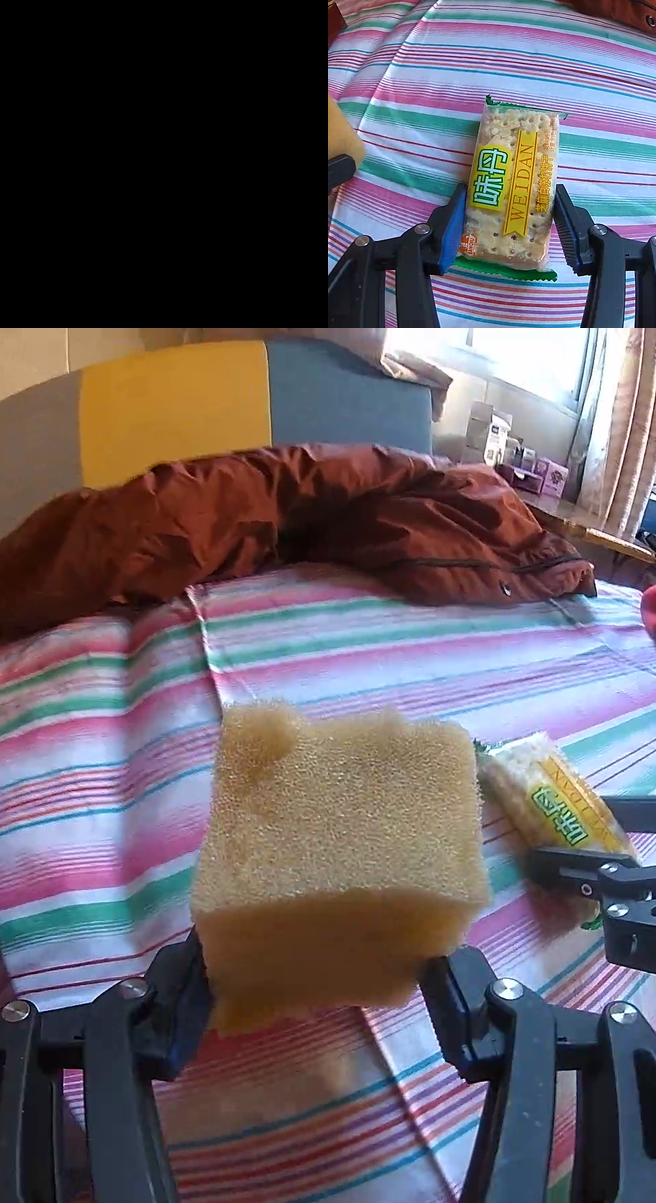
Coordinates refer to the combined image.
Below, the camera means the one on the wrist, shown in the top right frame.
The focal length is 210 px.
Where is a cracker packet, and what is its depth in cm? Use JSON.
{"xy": [514, 185], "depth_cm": 10.7}
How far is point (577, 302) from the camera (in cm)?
9.3
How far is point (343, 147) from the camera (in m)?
0.097
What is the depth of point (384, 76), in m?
0.164
